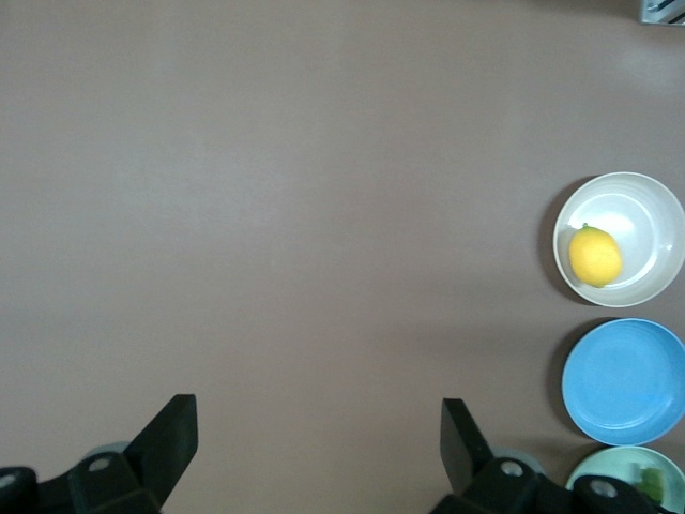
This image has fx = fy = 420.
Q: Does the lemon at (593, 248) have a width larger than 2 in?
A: Yes.
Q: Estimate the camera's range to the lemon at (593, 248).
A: 0.570 m.
